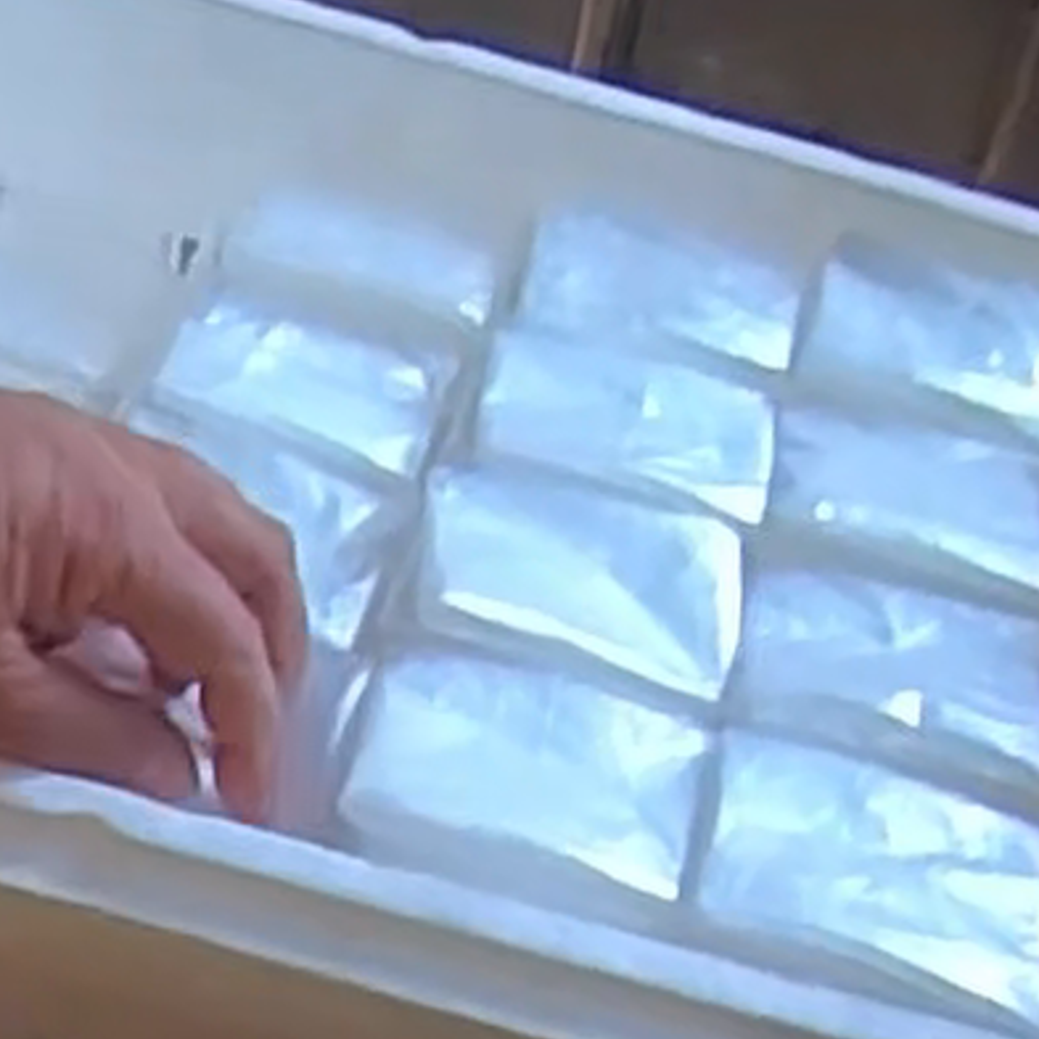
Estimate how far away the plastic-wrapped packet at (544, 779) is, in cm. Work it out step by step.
Endpoints: (362, 726), (696, 804)
Actual size ≈ 8.1 cm
Apparent size = sqrt((696 - 362)^2 + (804 - 726)^2) = 343 px
Focal length ≈ 2090 px
Depth = focal length * actual size / apparent size = 2090 * 8.1 / 343 = 49.4 cm
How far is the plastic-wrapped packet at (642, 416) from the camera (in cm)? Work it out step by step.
Endpoints: (486, 382), (772, 460)
Actual size ≈ 8.3 cm
Apparent size = sqrt((772 - 486)^2 + (460 - 382)^2) = 296 px
Depth = focal length * actual size / apparent size = 2090 * 8.3 / 296 = 58.6 cm
